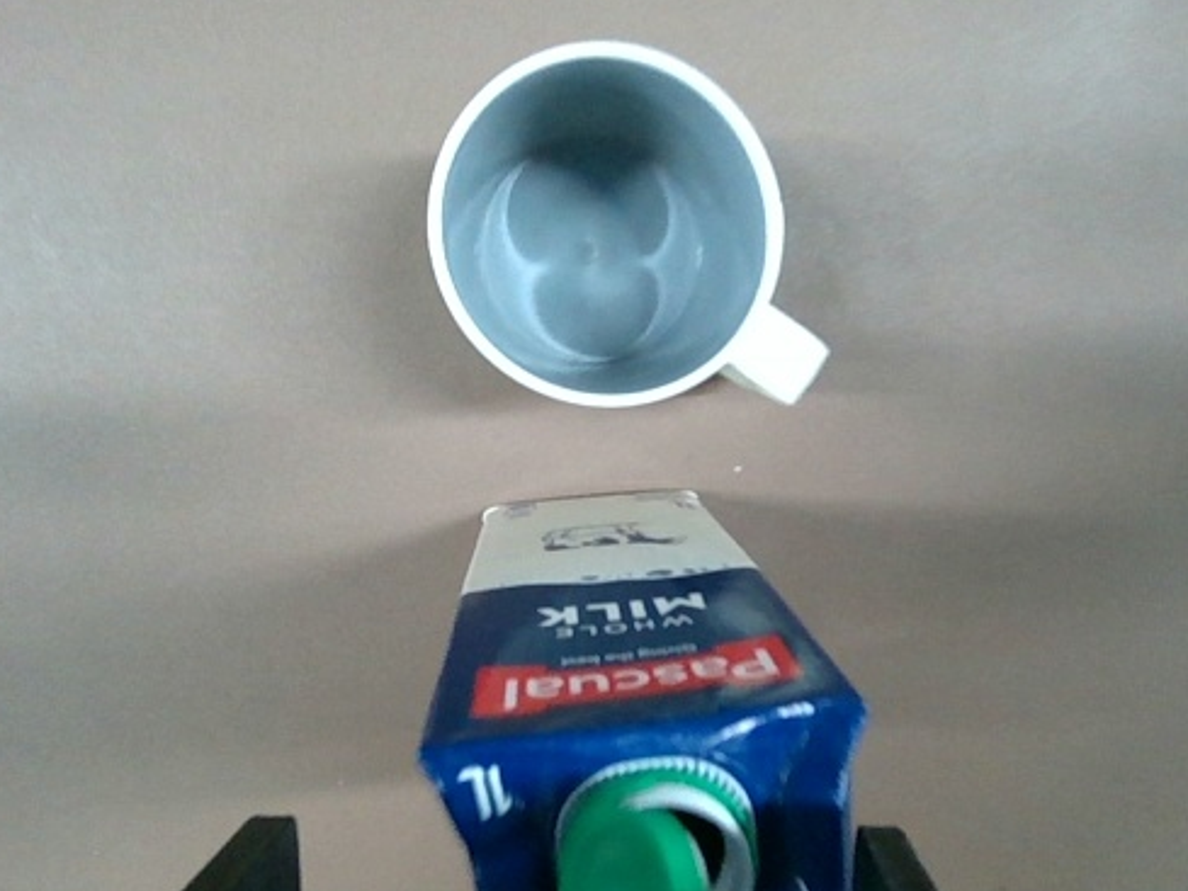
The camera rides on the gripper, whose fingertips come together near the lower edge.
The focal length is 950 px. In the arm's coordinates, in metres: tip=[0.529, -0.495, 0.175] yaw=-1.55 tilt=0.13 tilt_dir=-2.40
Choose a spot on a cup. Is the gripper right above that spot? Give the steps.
Cup: at (606, 193)
Spot straight below the gripper: (577, 876)
Error right in the picture ≈ 0.018 m
Error up in the picture ≈ 0.140 m
Picture right, in the arm's axes = (cos(yaw), sin(yaw)) = (cos(-1.55), sin(-1.55)) = (0.021, -1.000)
Picture up, in the arm's axes = (-sin(yaw), cos(yaw)) = (1.000, 0.021)
Move = error right * picture right + error up * picture up = 0.018 * (0.021, -1.000) + 0.140 * (1.000, 0.021) = (0.140, -0.015) m
Goal = tip + move = (0.529, -0.495) + (0.140, -0.015) = (0.669, -0.510) m
Length of the move = sqrt(0.140^2 + (-0.015)^2) = 0.141 m
Lined up (within 0.02 m)? 0.141 >= 0.02, so no
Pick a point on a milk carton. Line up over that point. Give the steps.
Milk carton: at (642, 734)
Spot straight below the gripper: (577, 876)
Error right in the picture ≈ 0.011 m
Error up in the picture ≈ 0.034 m
Picture right, in the arm's axes = (cos(yaw), sin(yaw)) = (cos(-1.55), sin(-1.55)) = (0.021, -1.000)
Picture up, in the arm's axes = (-sin(yaw), cos(yaw)) = (1.000, 0.021)
Move = error right * picture right + error up * picture up = 0.011 * (0.021, -1.000) + 0.034 * (1.000, 0.021) = (0.034, -0.010) m
Goal = tip + move = (0.529, -0.495) + (0.034, -0.010) = (0.563, -0.505) m
Length of the move = sqrt(0.034^2 + (-0.010)^2) = 0.035 m
Lined up before moving (within 0.02 m)? 0.035 >= 0.02, so no
